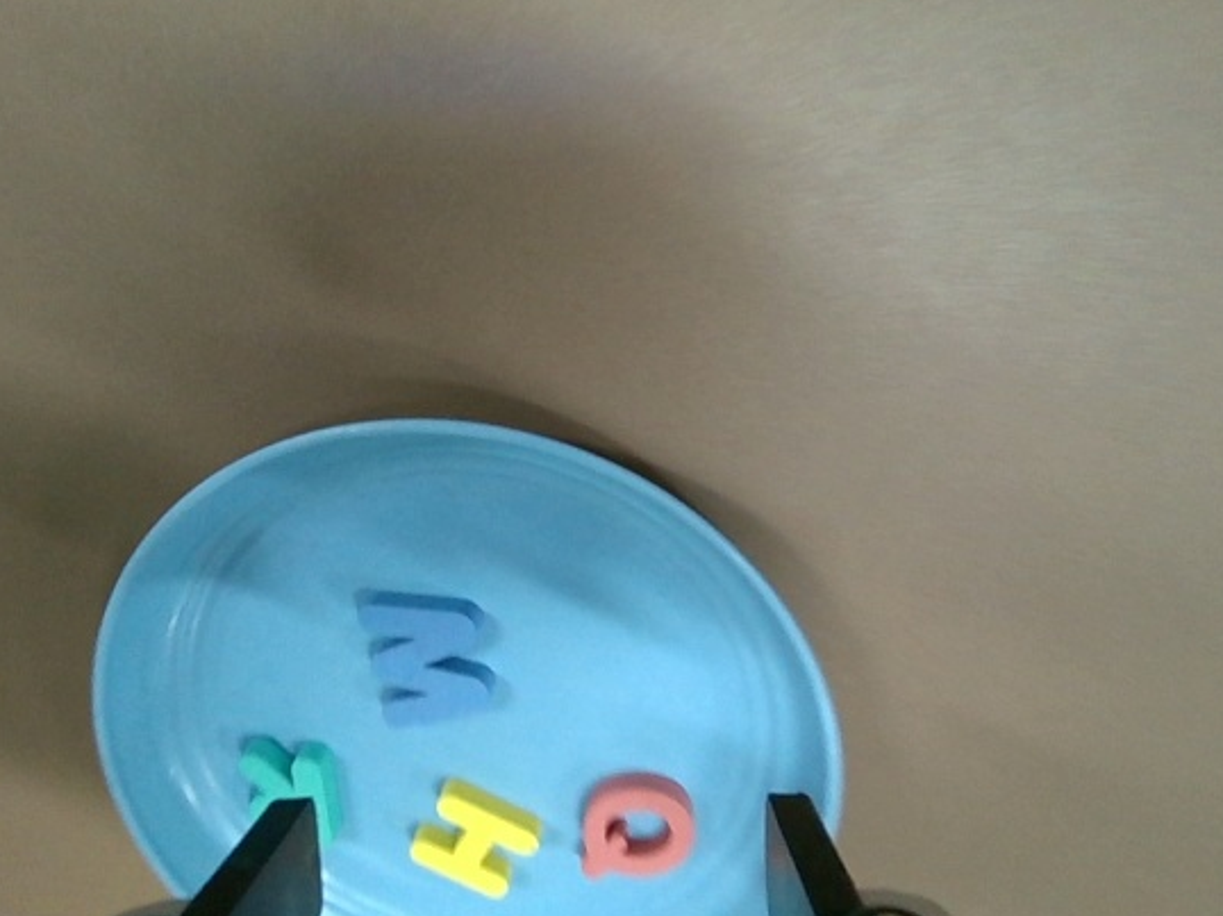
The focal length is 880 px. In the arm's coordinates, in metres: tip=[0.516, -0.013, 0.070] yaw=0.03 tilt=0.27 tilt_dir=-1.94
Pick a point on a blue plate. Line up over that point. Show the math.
Blue plate: pixel (553, 539)
Spot straight below the gripper: (585, 628)
Gap right in the picture: about -0.008 m
Gap up in the picture: about 0.025 m
Picture right, in the arm's axes = (cos(yaw), sin(yaw)) = (cos(0.03), sin(0.03)) = (1.000, 0.030)
Picture up, in the arm's axes = (-sin(yaw), cos(yaw)) = (-0.030, 1.000)
Move = gap right * picture right + gap up * picture up = -0.008 * (1.000, 0.030) + 0.025 * (-0.030, 1.000) = (-0.009, 0.025) m
Goal = tip + move = (0.516, -0.013) + (-0.009, 0.025) = (0.507, 0.012) m
Length of the move = sqrt((-0.009)^2 + 0.025^2) = 0.027 m
Lined up before moving (within 0.02 m)? 0.027 >= 0.02, so no
